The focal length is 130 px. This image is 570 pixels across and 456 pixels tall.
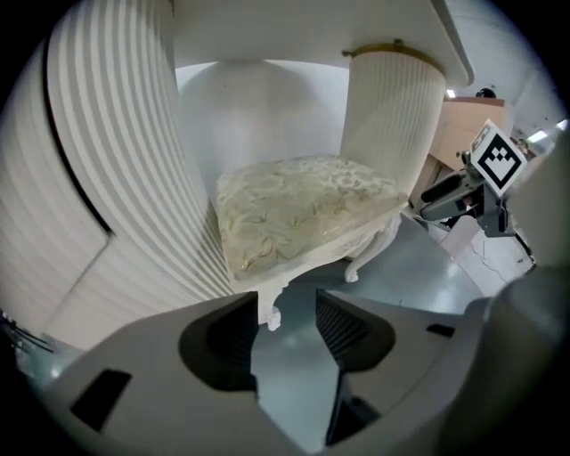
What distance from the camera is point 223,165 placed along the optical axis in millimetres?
380

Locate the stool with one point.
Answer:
(303, 215)

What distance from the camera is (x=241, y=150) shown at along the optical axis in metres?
0.40

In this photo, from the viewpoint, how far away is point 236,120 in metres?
0.34

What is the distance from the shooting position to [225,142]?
34.9 cm

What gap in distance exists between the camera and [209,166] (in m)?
0.35

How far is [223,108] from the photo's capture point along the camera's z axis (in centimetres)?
28.6

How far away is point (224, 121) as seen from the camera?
311 millimetres

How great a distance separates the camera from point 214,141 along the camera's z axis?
12.51 inches
